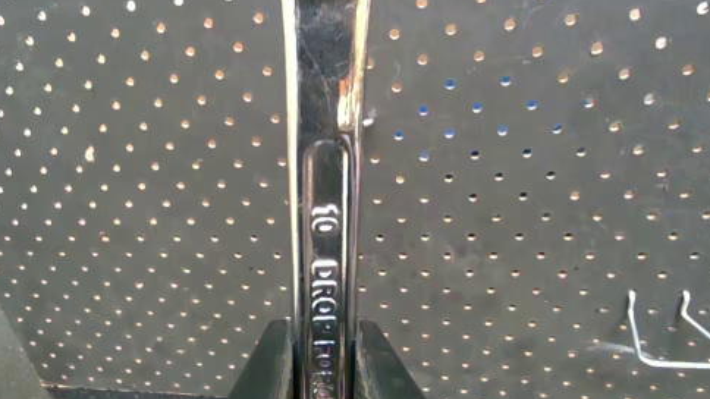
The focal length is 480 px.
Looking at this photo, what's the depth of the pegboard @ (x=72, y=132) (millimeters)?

It's about 266mm away.

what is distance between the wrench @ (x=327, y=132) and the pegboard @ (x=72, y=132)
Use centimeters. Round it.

It comes to 25cm.

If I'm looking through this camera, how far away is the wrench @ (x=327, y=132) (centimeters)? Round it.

I'd estimate 8cm.

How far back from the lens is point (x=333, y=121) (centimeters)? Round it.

Maybe 8cm.

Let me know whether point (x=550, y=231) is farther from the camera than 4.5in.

Yep

